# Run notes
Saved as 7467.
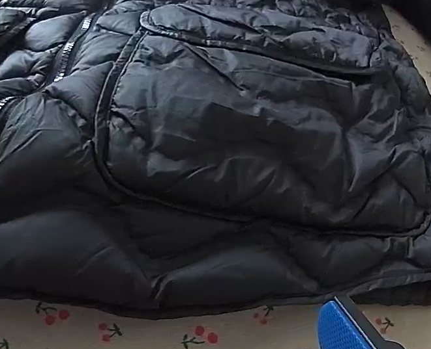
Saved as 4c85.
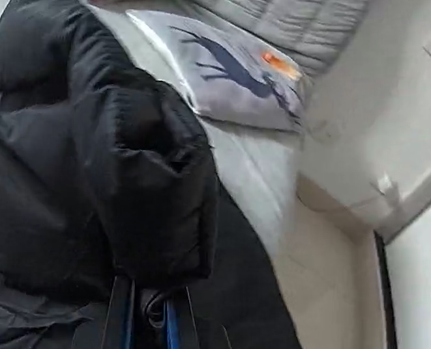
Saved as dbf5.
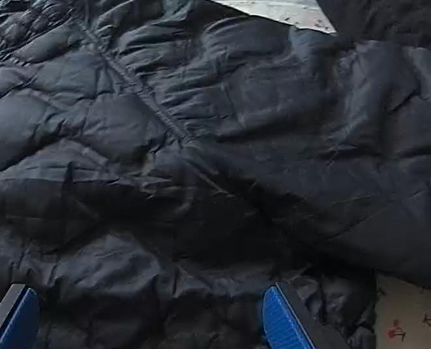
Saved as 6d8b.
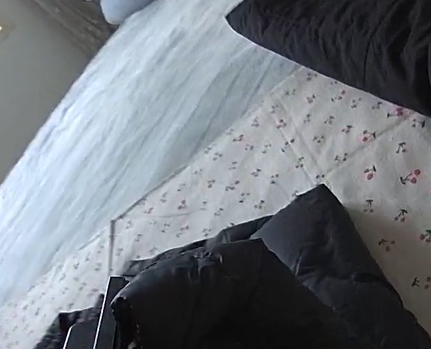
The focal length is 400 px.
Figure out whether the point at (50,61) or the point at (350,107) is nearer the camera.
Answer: the point at (350,107)
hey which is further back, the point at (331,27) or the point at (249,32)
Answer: the point at (249,32)
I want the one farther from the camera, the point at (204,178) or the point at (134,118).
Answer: the point at (134,118)
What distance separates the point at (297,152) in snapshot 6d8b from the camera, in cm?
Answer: 40.6 centimetres
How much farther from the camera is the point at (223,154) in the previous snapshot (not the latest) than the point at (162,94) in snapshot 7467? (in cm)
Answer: 3.1 centimetres
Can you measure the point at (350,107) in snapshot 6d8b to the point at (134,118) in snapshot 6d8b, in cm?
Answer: 50.2 centimetres
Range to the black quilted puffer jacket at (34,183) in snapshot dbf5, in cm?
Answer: 21.7 centimetres
